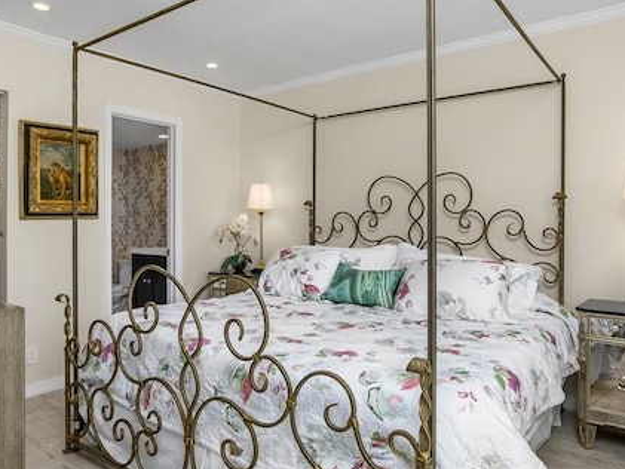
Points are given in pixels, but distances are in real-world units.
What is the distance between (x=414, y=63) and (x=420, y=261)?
162cm

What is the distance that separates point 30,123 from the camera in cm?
335

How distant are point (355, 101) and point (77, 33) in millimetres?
2102

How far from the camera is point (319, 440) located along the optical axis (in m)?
1.69

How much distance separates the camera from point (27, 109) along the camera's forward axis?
3.36 meters

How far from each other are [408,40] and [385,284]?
1729 millimetres

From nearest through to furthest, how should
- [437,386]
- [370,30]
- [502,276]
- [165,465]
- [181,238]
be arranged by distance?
[437,386] → [165,465] → [502,276] → [370,30] → [181,238]

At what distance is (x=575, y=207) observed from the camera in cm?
317

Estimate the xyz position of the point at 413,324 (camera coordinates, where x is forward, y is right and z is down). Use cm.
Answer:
(256, 50, 45)

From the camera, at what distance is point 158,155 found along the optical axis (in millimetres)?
6472

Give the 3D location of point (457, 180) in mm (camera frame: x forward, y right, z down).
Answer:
(3604, 1031, -388)

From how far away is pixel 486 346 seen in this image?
2.14 meters

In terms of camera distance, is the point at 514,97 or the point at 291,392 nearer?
the point at 291,392

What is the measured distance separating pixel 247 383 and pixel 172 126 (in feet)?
9.96

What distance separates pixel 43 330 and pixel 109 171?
1.24 meters

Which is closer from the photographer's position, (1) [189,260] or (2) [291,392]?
(2) [291,392]

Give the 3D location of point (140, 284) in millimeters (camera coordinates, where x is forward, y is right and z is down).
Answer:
(5294, -1815, 520)

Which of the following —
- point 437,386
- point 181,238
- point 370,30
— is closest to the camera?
point 437,386

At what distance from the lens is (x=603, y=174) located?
3.07m

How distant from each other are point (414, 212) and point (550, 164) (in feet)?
3.18

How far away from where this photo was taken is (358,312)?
2.86 meters

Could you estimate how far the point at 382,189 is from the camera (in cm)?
397

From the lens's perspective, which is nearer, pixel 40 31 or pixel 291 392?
pixel 291 392
